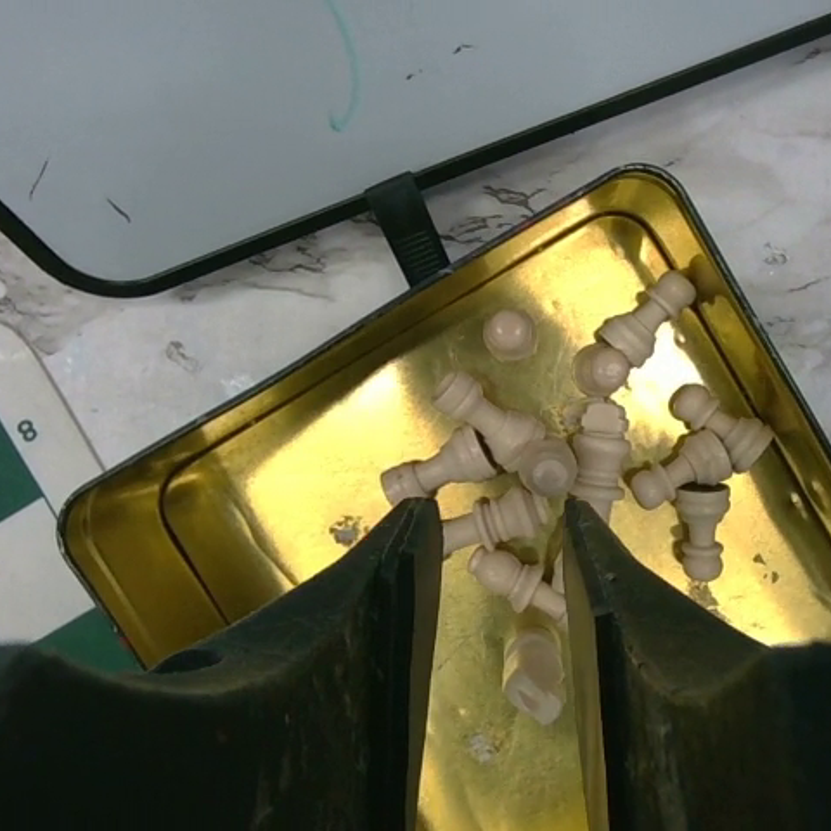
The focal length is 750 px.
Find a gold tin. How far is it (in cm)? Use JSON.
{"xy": [238, 506], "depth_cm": 22.6}
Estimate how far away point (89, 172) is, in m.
0.176
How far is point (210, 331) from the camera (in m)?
0.227
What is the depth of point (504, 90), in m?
0.187
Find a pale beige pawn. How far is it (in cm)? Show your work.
Location: (748, 437)
Edge pixels: (681, 386), (759, 456)
Span in the image = sqrt((759 - 681)**2 + (456 - 386)**2) = 105 px
Actual span ~ 2.9 cm
Distance = focal length * actual span / span in the image = 750 * 2.9 / 105 = 20.7 cm
